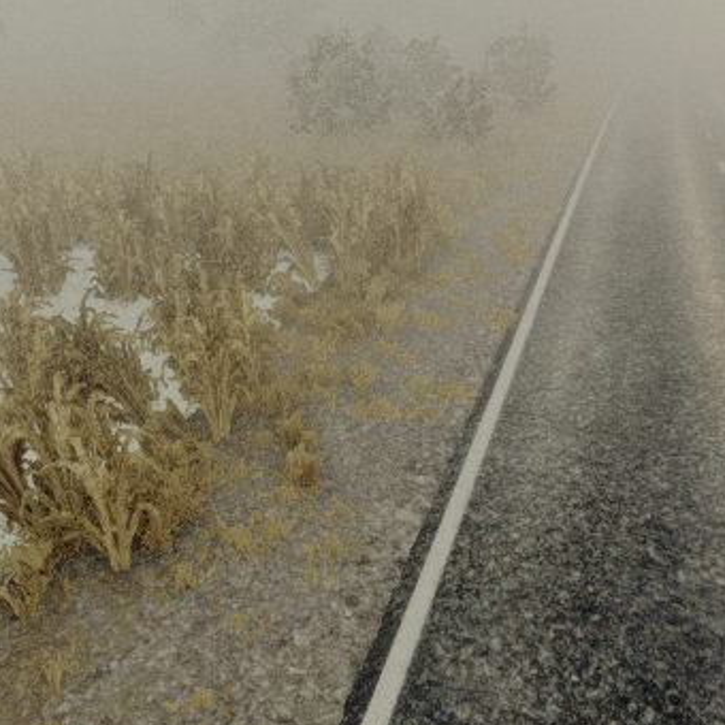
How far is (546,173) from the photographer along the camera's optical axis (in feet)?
66.5

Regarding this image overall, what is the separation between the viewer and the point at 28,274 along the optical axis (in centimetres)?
1166

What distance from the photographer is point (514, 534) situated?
6.55 metres

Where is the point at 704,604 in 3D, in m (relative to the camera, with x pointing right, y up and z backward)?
(2.68, -1.89, -5.87)

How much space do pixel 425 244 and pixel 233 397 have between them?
655 cm

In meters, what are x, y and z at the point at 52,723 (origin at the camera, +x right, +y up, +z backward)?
(-2.15, -2.46, -4.74)

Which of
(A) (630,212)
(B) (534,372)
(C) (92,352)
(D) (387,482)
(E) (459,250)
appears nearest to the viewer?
(D) (387,482)

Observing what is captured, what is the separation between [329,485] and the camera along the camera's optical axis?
288 inches

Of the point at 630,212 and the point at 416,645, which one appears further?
the point at 630,212

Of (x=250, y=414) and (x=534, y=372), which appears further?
(x=534, y=372)

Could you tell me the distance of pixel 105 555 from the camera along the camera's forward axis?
236 inches

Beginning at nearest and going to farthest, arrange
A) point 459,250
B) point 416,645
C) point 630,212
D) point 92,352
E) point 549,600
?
point 416,645 < point 549,600 < point 92,352 < point 459,250 < point 630,212

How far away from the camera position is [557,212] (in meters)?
16.7

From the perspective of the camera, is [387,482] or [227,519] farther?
[387,482]

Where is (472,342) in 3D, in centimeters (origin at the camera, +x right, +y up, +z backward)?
(160, 35, -1042)

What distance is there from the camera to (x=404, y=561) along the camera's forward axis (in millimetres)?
6370

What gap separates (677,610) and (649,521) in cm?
106

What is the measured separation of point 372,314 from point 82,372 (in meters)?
4.68

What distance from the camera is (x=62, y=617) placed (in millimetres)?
5626

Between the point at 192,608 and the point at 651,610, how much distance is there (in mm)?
3688
